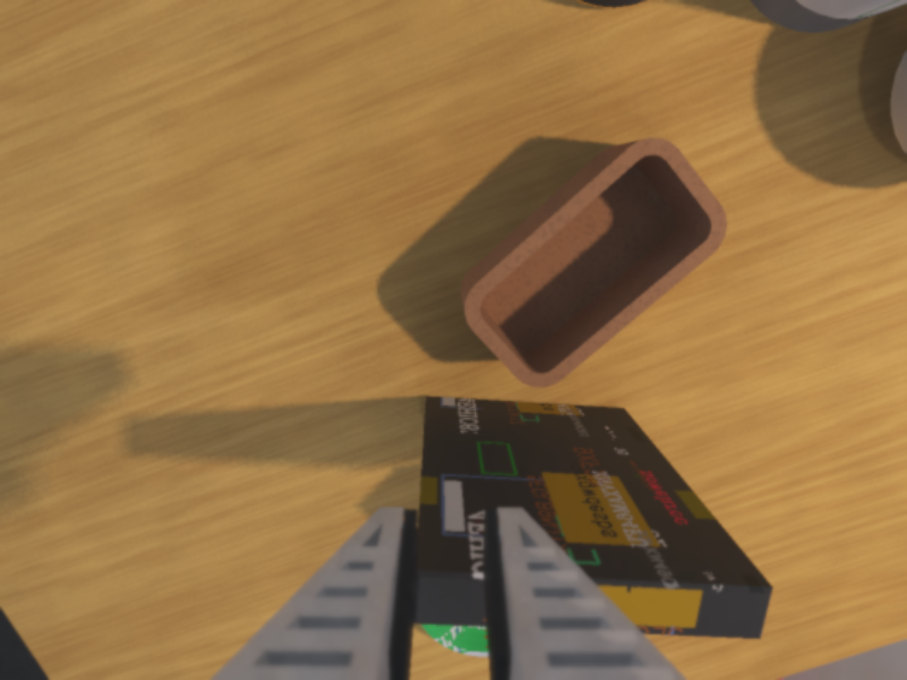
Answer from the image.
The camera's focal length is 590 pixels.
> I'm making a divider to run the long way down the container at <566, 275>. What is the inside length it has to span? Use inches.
2.4 inches
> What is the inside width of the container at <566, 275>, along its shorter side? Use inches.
1.1 inches
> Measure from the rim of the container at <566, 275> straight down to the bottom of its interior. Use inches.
0.9 inches
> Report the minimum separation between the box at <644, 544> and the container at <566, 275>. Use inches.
0.6 inches
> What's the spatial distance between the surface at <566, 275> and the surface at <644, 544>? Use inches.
3.4 inches
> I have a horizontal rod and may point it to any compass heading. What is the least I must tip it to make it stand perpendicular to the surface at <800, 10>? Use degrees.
1°
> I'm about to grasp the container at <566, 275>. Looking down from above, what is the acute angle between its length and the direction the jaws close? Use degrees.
42°
